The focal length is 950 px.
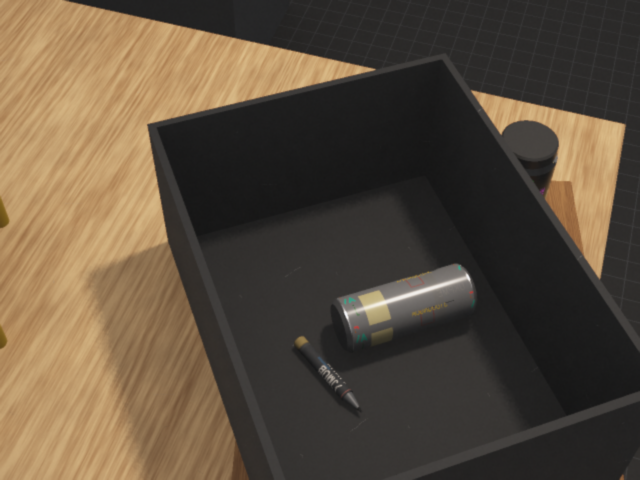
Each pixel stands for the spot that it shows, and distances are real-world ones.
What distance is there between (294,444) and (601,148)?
51.3 centimetres

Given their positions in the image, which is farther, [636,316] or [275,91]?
[636,316]

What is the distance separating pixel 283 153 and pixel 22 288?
0.974 ft

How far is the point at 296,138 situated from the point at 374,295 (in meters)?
0.18

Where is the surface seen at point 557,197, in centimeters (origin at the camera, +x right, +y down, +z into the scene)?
(26.1, -4.7, 104.2)

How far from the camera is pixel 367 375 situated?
89.4 centimetres

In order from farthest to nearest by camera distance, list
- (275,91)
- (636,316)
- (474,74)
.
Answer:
1. (474,74)
2. (636,316)
3. (275,91)

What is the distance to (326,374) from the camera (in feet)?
2.89

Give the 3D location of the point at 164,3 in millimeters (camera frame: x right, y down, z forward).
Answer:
(-336, -511, 2047)

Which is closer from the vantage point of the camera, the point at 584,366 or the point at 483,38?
the point at 584,366

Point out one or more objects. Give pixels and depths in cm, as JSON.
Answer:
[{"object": "marker", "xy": [326, 372], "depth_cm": 88.1}]

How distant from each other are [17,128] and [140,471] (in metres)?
0.47

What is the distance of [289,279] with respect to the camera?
37.93 inches

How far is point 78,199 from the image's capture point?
1.03m

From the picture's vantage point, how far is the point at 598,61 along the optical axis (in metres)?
2.29

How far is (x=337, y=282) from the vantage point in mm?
962

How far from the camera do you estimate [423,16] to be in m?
2.39

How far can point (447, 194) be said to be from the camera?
1007 mm
